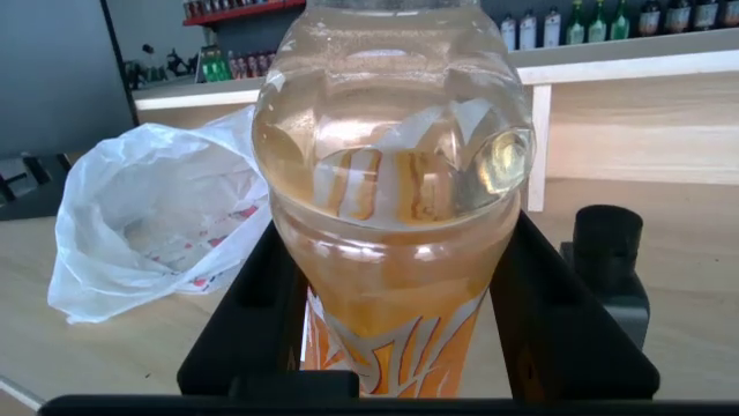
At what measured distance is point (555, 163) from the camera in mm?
532

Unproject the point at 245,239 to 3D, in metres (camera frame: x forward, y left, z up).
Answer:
(0.426, 0.136, -0.036)

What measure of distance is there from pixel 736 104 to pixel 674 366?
31.6 cm

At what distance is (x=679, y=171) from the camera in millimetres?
450

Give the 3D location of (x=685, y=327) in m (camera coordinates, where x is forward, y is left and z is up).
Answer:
(0.284, -0.241, -0.091)

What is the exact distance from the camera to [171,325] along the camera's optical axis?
14.79 inches

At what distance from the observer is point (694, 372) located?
0.834 feet

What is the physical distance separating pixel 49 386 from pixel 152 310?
99 mm

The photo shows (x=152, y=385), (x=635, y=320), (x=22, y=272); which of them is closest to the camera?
(x=635, y=320)

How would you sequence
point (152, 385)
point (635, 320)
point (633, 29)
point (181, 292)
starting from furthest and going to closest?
point (633, 29)
point (181, 292)
point (152, 385)
point (635, 320)

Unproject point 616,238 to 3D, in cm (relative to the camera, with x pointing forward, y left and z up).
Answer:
(20.0, -13.3, -1.7)

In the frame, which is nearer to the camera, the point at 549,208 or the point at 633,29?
the point at 549,208

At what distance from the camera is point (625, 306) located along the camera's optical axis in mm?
193

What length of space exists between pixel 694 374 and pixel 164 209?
0.662m

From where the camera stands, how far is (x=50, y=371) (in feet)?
1.138

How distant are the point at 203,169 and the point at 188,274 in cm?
27.0

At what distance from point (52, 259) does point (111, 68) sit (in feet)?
1.187

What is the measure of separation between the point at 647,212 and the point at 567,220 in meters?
0.082

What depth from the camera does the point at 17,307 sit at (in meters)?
0.456

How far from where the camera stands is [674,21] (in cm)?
146.0

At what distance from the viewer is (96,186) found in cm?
54.5

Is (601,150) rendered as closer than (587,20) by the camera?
Yes
